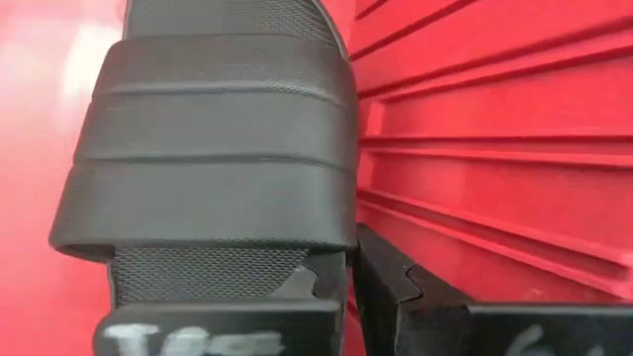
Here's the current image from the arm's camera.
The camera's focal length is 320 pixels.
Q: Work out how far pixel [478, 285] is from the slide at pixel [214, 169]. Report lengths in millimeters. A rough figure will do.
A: About 100mm apart.
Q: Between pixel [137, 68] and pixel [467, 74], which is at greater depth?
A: Pixel [467, 74].
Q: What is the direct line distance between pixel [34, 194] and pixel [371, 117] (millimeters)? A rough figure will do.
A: approx 208mm
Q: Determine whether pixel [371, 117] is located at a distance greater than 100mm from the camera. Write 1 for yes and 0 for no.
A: 1
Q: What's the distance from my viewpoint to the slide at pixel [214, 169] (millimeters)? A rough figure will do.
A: 88mm, roughly.
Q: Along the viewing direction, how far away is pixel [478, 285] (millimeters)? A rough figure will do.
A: Close to 116mm.
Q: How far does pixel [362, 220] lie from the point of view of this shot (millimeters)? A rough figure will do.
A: Close to 194mm.
